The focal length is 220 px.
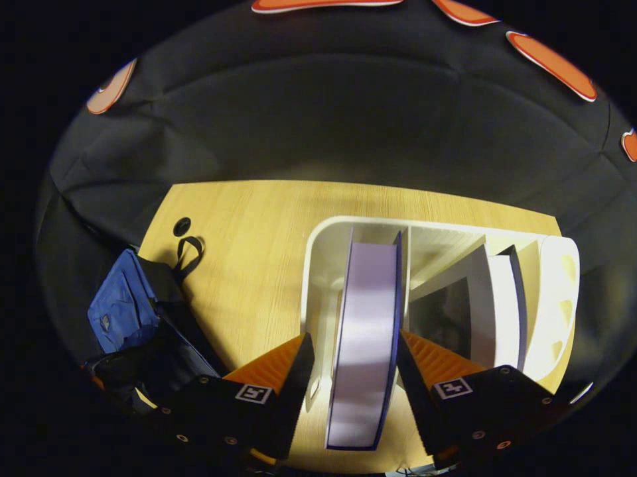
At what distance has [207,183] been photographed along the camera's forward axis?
0.501m

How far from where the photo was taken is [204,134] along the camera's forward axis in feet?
0.890

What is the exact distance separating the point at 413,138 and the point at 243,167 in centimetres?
32.0

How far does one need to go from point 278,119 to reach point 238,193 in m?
0.266

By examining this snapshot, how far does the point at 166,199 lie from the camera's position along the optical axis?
1.661 feet

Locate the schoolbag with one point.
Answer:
[119,311]

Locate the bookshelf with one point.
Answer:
[557,278]

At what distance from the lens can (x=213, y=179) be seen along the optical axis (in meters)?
0.468

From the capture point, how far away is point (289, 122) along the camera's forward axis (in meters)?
0.246

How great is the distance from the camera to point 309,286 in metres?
0.180

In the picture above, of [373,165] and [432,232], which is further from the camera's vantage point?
[373,165]

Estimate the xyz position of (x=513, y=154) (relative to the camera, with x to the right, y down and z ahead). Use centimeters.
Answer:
(27.8, -14.8, 19.0)

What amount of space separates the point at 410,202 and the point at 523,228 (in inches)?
12.54

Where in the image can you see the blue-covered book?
[368, 331]

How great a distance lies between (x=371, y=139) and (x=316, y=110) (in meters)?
0.090

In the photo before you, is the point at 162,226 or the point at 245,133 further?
the point at 162,226

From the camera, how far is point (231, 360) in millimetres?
304

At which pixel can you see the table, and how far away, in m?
[237,265], 0.387 m

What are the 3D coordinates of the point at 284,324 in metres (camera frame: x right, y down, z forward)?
(-0.059, 0.161, 0.326)

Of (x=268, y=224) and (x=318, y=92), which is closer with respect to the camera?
(x=318, y=92)

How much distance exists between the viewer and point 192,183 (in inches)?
20.18
